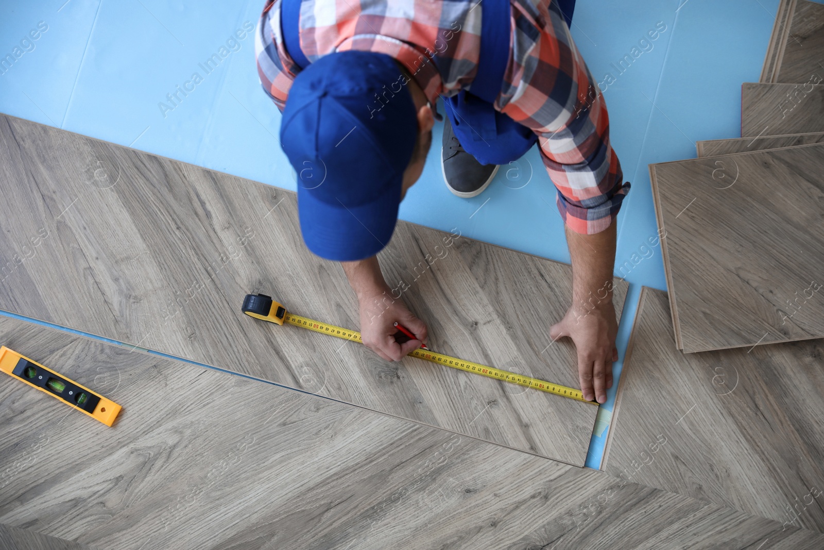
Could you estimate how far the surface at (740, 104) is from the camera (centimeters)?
About 113.1 centimeters.
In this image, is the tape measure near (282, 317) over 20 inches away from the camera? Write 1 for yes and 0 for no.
1
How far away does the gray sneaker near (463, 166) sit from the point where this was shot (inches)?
About 41.8 inches.
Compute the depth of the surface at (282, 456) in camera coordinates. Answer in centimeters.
About 99.1 centimeters.
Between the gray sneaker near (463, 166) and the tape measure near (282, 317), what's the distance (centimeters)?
About 42.0 centimeters.
